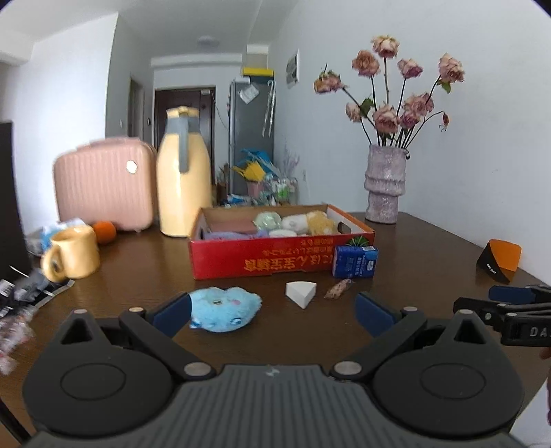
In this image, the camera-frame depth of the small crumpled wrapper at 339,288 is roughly 0.382 m.
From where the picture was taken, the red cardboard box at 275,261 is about 0.426 m away.
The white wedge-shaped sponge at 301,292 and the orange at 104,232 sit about 0.482 m from each other.
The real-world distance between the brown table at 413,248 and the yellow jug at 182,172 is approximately 0.573 m.
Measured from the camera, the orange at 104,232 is 0.522 m away.
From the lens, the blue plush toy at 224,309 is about 0.284 m away.
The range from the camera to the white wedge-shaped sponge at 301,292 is 0.354 m.
